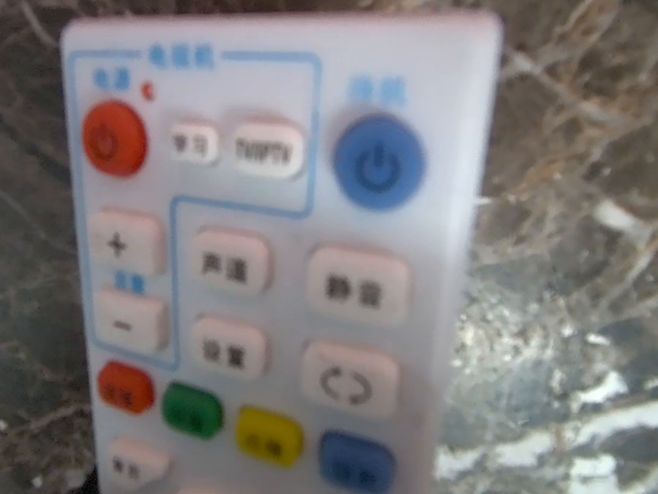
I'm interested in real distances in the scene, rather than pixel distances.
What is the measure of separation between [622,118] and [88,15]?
0.089 meters

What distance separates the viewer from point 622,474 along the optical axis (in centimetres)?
11.2

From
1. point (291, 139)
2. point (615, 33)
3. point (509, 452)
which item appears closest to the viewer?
point (291, 139)

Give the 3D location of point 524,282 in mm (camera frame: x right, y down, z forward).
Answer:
(34, 5, 94)

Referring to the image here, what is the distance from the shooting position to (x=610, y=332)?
0.328 feet

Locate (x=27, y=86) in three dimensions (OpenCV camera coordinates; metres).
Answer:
(-0.050, -0.025, 0.068)

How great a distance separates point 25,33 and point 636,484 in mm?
141

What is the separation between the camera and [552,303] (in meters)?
0.096

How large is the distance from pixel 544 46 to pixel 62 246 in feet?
0.286

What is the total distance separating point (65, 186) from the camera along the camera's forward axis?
0.075 metres

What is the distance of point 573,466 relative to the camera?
0.109m

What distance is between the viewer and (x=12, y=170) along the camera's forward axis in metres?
0.072

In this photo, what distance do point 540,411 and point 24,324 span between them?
0.101m

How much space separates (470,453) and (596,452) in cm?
2.5

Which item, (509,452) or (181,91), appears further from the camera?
(509,452)

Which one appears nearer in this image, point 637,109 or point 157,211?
point 157,211

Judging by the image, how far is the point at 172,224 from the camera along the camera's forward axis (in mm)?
55

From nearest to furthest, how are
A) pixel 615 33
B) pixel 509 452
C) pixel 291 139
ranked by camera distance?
1. pixel 291 139
2. pixel 615 33
3. pixel 509 452

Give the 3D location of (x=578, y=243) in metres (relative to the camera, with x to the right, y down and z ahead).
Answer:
(0.043, -0.001, 0.093)

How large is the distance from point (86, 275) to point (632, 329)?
9.7cm

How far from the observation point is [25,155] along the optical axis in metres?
0.072

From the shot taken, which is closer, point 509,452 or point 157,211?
point 157,211

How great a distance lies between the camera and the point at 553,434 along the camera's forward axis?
0.106m
